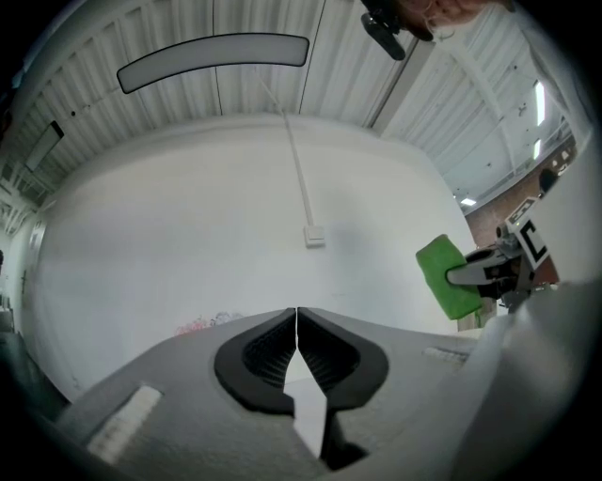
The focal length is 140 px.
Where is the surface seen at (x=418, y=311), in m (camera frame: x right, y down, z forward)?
(0.661, 0.401, 0.582)

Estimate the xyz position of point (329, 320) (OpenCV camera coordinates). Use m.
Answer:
(0.021, 0.054, 0.083)

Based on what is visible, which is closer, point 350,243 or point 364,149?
point 350,243

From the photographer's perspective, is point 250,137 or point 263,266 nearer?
point 263,266

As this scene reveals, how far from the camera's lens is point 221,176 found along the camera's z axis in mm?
689

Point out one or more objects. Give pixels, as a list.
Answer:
- green cloth (438, 259)

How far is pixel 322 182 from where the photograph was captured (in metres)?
0.780

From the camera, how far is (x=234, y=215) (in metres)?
0.619

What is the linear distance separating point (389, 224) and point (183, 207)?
1.133 meters

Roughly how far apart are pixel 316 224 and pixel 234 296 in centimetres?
47.5

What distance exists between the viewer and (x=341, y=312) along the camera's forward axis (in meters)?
0.538

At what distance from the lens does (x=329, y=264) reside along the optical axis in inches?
23.95

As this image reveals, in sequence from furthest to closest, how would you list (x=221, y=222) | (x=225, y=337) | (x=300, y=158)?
(x=300, y=158)
(x=221, y=222)
(x=225, y=337)

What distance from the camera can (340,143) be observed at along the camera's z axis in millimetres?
996

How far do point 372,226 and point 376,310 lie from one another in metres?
0.433

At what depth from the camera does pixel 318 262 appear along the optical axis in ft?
1.979

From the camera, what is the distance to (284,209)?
0.673 m

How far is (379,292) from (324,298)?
280 mm
